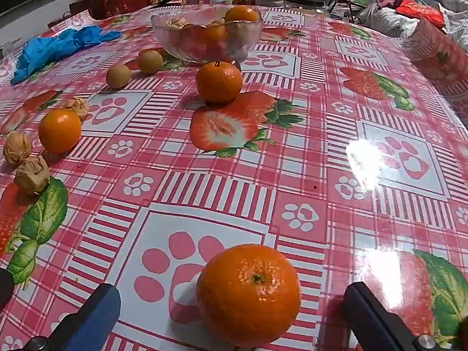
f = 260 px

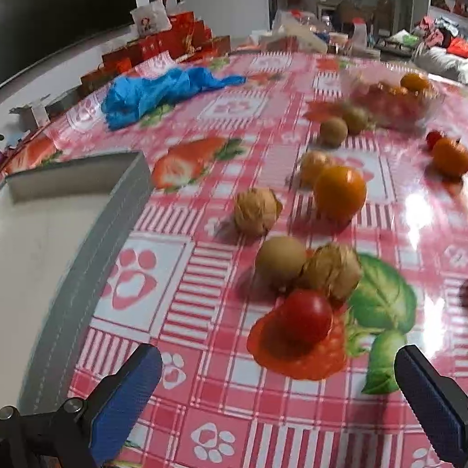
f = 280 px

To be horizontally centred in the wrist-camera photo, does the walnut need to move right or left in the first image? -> right
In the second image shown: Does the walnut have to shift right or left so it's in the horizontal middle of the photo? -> left
